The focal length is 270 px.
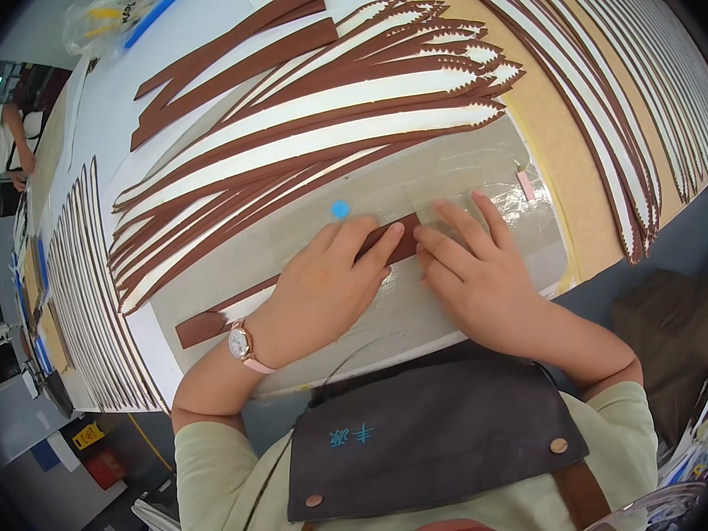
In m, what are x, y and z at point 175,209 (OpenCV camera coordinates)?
(-0.202, -0.065, 0.258)

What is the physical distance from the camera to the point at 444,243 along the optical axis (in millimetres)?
206

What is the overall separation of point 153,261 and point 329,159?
0.266 meters

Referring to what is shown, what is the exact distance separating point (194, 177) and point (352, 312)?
0.212m

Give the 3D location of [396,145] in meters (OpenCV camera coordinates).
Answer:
(0.041, -0.115, 0.241)

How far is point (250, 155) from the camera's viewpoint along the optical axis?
0.229m

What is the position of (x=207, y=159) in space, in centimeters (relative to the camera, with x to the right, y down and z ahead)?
(-15.0, -11.0, 23.6)

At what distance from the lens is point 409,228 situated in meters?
0.251

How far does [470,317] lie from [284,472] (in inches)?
7.81

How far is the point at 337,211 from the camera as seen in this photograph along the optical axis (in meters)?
0.260

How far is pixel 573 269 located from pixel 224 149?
1.258 ft

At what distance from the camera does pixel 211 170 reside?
235mm

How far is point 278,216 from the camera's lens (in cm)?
27.6

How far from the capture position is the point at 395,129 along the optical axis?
0.225 metres

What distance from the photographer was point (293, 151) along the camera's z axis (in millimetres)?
230

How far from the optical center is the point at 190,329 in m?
0.325
